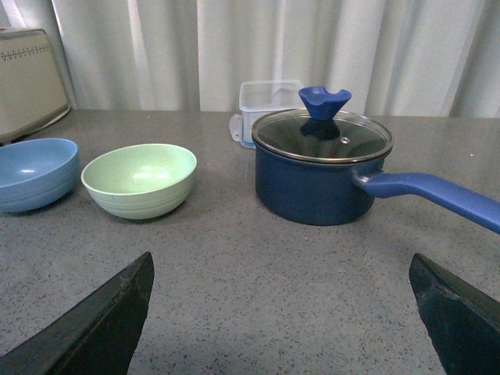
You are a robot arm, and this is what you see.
**Question:** Depth of the long blue handle at pixel x=476, y=207 from the viewer?
A) 12.8 centimeters
B) 23.5 centimeters
**Answer:** B) 23.5 centimeters

**Question:** What's the z-distance of the green bowl at pixel x=139, y=181 from the camera?
A) 24.1 centimeters
B) 7.5 centimeters
C) 43.2 centimeters
D) 13.4 centimeters
**Answer:** C) 43.2 centimeters

**Question:** Determine the physical width of the green bowl at pixel x=139, y=181.
A) 12.6 centimeters
B) 23.7 centimeters
**Answer:** A) 12.6 centimeters

**Question:** What is the depth value of the blue bowl at pixel x=45, y=181?
A) 20.3 centimeters
B) 36.0 centimeters
**Answer:** B) 36.0 centimeters

